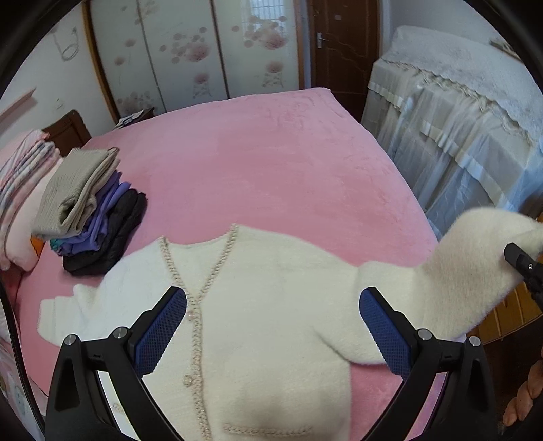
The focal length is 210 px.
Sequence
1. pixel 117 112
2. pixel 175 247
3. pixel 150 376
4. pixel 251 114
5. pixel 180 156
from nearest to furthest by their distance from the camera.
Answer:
pixel 150 376 → pixel 175 247 → pixel 180 156 → pixel 251 114 → pixel 117 112

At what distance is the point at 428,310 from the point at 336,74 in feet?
8.881

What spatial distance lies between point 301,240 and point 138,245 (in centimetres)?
42.8

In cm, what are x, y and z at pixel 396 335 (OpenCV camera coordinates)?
(5.3, 4.5, 6.8)

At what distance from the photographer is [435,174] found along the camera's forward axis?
784mm

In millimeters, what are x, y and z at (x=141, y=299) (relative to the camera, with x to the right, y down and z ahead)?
(-274, 148, 367)

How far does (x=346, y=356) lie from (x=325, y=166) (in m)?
0.503

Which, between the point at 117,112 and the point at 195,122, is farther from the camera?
the point at 117,112

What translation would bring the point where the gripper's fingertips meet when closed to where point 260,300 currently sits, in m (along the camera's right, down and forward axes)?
(-0.017, 0.090, 0.225)

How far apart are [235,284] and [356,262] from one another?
243 mm

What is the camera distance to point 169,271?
0.418 metres

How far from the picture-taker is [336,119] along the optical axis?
79.8 cm

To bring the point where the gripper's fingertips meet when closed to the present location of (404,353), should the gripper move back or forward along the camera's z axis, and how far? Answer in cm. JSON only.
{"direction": "back", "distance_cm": 7.1}

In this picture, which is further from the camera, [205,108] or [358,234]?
[205,108]

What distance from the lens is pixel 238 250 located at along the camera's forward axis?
0.433m

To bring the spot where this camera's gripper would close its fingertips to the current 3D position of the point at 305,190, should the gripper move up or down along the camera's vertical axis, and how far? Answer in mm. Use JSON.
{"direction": "up", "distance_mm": 137}

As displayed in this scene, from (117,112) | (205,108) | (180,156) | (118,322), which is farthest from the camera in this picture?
(117,112)

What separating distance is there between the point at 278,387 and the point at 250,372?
53 mm

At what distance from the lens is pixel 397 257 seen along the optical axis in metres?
0.387

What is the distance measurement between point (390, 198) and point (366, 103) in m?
1.487

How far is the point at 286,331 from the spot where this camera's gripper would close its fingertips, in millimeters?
236

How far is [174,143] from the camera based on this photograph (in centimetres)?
83.7

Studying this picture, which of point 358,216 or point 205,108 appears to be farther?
point 205,108

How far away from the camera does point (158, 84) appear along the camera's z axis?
1.501 m

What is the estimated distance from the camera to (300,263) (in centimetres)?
39.4

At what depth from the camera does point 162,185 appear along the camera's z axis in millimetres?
638

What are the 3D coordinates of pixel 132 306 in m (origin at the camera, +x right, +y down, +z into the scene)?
(-0.295, 0.165, 0.354)
